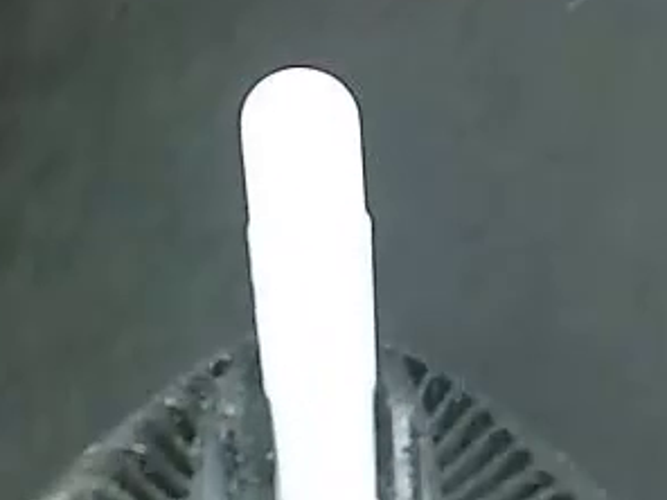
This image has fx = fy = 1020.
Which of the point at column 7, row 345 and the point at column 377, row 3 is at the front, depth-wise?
point at column 7, row 345

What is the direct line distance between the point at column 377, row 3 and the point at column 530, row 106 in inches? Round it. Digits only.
2

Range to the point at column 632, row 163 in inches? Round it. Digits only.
12

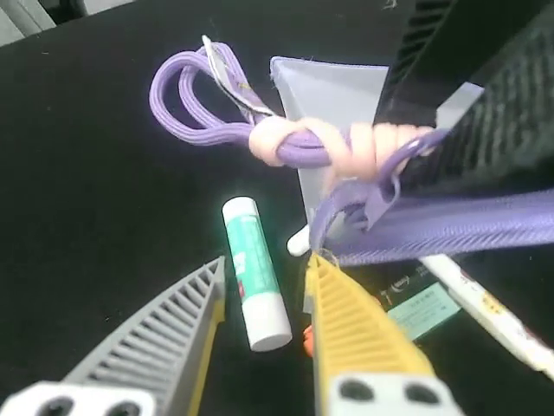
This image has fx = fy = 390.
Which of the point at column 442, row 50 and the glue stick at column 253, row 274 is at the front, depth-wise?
point at column 442, row 50

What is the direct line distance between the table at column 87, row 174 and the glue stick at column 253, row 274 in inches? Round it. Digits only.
6

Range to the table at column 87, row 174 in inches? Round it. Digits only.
11

